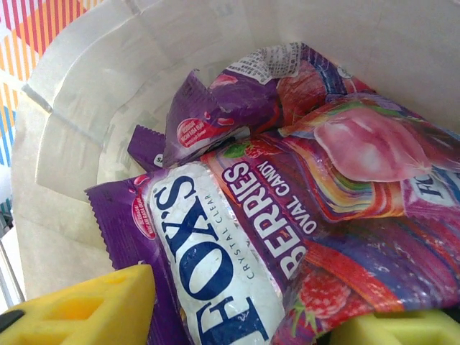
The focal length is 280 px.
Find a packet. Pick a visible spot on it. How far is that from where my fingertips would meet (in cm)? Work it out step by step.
Where the fingertips would meet: pixel (231, 279), depth ~ 9.3 cm
Packet: pixel (290, 75), depth ~ 15.3 cm
Forward = object depth - fingertip depth = 15.3 - 9.3 = 6.0 cm
Right of the fingertips ~ 3.3 cm
Down from the fingertips ~ -8.9 cm
Distance = sqrt(forward**2 + right**2 + down**2) = sqrt(6.0**2 + 3.3**2 + (-8.9)**2) = 11.2 cm
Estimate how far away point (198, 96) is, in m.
0.13
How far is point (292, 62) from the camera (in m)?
0.15
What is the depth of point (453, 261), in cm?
6.1
